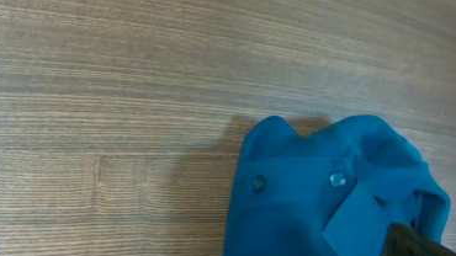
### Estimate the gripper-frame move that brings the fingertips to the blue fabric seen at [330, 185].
right: 4.4 in, down: 5.0 in, forward: 7.3 in

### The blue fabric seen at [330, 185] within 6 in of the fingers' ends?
nope

